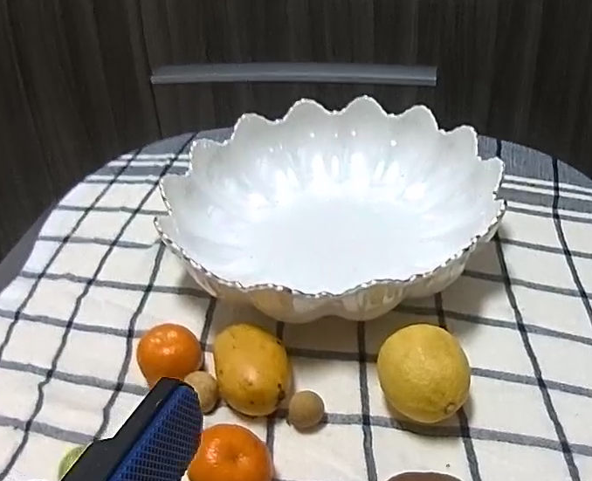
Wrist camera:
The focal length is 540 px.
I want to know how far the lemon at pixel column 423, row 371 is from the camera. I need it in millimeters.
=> about 289 millimeters
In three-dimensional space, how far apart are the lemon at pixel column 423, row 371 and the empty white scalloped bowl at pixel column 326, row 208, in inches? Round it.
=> about 9 inches
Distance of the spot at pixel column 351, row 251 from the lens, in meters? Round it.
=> about 0.45 meters
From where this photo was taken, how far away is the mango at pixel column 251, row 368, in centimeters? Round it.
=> about 32 centimeters
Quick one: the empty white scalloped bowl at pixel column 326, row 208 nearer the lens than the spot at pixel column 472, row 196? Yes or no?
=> no
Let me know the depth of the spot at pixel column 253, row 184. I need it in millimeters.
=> about 516 millimeters
